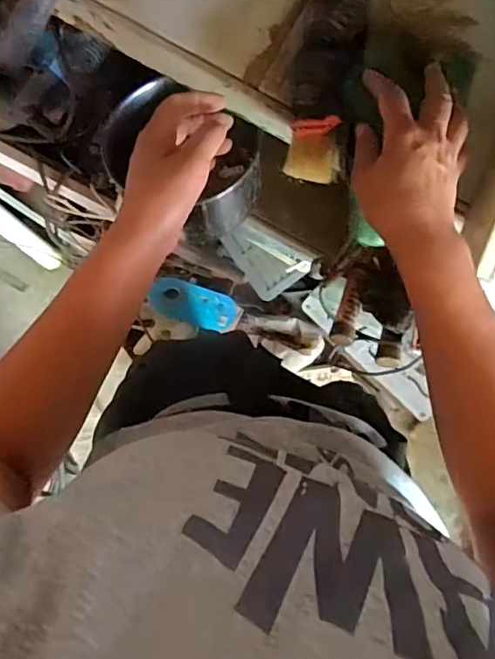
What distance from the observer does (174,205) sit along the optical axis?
394 mm

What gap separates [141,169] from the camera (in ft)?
1.300

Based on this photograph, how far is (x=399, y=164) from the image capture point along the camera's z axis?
40.4cm

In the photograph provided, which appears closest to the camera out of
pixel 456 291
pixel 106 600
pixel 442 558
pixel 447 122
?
pixel 106 600

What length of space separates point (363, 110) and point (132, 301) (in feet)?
0.835

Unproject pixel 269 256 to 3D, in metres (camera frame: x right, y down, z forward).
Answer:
(0.050, -0.169, 1.236)

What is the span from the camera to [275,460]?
305 mm

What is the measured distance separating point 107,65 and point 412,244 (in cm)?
54.9

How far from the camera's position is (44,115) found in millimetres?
706

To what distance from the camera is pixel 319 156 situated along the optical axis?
467 mm

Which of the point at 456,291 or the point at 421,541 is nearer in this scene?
the point at 421,541

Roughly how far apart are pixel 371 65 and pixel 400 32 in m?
0.041

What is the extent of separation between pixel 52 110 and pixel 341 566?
0.680 m

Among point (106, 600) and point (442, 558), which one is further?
point (442, 558)

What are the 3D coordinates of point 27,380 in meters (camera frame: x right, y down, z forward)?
(-0.150, 0.033, 0.381)

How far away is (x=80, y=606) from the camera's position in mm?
192

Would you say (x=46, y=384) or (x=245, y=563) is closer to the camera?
(x=245, y=563)

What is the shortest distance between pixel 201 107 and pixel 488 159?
0.879 ft

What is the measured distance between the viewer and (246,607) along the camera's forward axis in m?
0.229

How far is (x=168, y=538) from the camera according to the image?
233 millimetres

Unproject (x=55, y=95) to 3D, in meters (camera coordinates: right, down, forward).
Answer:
(-0.258, -0.315, 0.708)

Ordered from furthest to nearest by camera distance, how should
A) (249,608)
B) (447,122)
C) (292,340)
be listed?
(292,340) → (447,122) → (249,608)

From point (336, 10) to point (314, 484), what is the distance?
1.306ft
